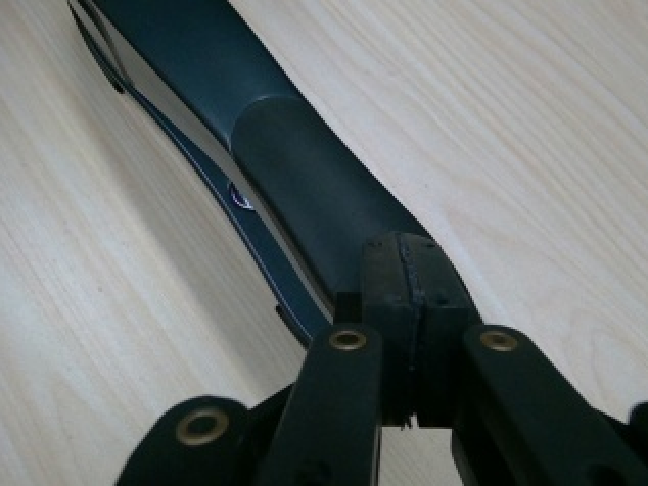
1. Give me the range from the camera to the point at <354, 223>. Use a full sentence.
The distance from the camera to the point at <354, 223> is 9.7 cm.
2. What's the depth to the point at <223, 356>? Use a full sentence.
The distance from the camera to the point at <223, 356> is 18.6 cm.
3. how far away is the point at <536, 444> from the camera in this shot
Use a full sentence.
From where the picture was taken, the point at <536, 444> is about 5.0 cm away.
